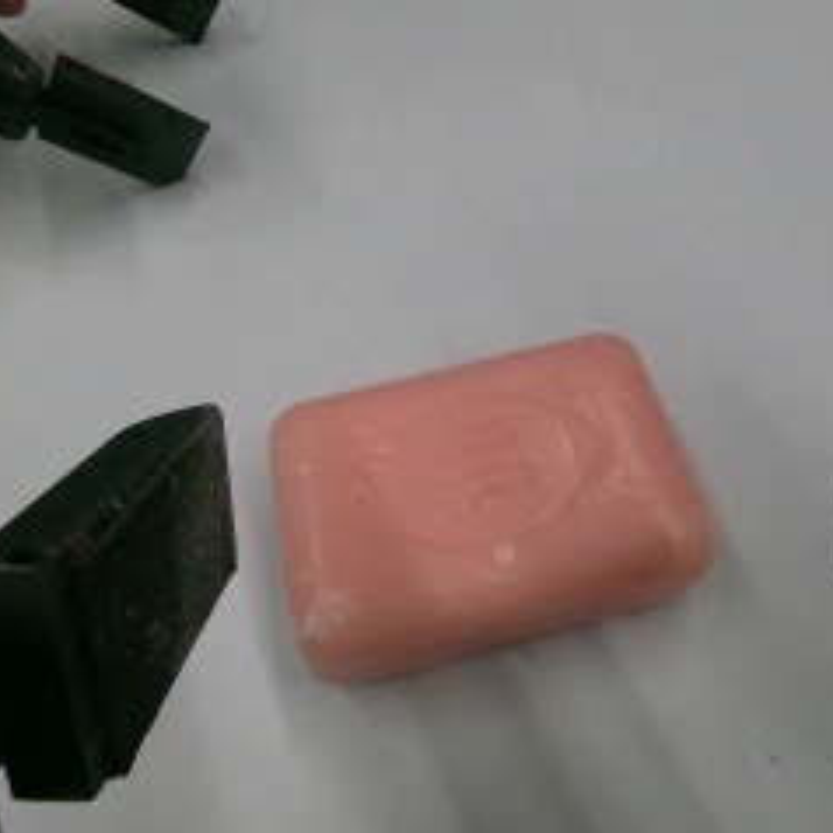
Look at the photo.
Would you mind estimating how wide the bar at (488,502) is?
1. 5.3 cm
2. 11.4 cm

1

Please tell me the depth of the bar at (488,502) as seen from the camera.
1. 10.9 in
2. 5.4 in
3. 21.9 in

2

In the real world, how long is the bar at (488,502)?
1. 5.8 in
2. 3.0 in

2

